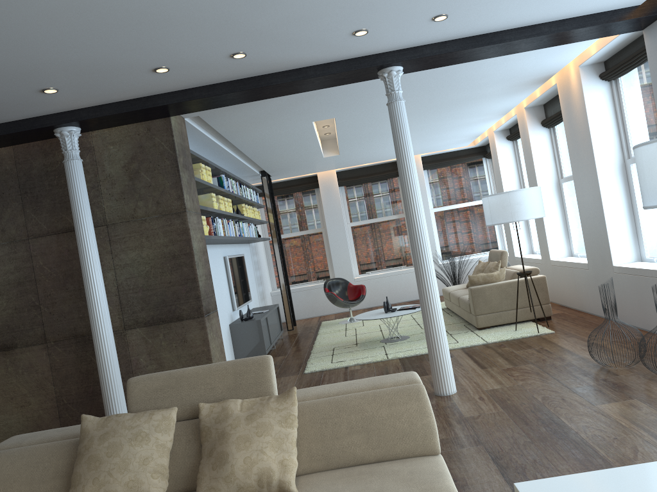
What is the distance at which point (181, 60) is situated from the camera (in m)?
4.21

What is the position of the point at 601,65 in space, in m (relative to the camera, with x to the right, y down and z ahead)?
(3.13, -2.07, 6.51)

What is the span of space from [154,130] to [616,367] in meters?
4.63

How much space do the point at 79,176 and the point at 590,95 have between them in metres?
5.53

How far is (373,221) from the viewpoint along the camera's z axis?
12357mm

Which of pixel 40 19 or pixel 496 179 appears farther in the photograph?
pixel 496 179

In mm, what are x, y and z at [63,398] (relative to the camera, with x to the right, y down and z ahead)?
(-2515, 1445, 5395)

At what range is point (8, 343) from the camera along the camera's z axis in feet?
17.7

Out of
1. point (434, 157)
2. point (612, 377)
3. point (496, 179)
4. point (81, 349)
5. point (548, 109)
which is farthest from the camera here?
point (434, 157)

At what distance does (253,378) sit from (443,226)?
9.84 metres

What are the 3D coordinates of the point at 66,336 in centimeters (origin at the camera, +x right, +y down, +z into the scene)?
(-248, 86, 539)

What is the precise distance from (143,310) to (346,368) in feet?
8.23

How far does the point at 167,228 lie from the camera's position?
5.34 m

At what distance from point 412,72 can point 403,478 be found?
3770mm

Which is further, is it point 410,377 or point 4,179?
point 4,179

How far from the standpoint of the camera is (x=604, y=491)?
2.51 m

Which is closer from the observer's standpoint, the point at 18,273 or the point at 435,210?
the point at 18,273

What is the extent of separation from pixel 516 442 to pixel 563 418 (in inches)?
19.9

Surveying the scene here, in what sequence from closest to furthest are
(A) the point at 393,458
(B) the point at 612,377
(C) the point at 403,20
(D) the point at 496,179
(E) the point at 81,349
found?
(A) the point at 393,458 → (C) the point at 403,20 → (B) the point at 612,377 → (E) the point at 81,349 → (D) the point at 496,179

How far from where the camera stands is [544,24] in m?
4.77

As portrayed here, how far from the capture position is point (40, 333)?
540cm

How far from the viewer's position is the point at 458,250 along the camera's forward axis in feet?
40.3

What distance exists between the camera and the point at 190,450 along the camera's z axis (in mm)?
2832
